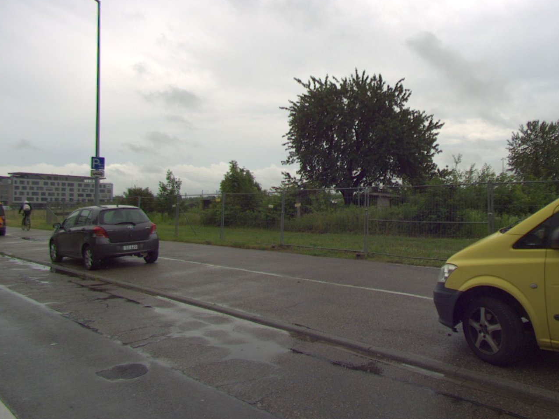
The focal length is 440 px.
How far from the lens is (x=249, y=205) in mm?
29309

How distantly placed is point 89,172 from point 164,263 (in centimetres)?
563

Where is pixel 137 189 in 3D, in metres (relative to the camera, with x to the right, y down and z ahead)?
(-12.89, -1.77, 41.70)

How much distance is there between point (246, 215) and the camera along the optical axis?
2871 cm

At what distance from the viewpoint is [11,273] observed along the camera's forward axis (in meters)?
11.1

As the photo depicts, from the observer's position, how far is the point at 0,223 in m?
24.2

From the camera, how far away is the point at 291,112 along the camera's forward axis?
111 ft

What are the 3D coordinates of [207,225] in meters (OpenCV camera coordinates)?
(-4.92, 1.10, 31.22)

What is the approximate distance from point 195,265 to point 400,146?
22053 mm

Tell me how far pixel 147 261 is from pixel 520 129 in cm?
6338

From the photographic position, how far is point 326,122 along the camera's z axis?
3027 cm

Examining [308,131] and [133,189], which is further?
[133,189]

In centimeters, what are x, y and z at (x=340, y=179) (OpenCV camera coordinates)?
(445, -215, 3141)

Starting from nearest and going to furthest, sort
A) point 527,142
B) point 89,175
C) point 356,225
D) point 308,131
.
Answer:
point 89,175 → point 356,225 → point 308,131 → point 527,142

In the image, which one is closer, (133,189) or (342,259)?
(342,259)

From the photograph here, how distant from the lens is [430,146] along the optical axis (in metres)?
31.2

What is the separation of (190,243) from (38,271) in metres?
6.69

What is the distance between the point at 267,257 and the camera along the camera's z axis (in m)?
12.7

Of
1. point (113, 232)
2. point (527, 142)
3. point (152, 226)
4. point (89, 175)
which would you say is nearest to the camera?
point (113, 232)

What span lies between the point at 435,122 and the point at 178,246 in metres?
21.9

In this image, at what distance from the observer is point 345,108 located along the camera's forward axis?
3152 centimetres

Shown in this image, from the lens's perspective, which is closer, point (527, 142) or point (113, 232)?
point (113, 232)

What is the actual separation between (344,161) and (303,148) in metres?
5.46
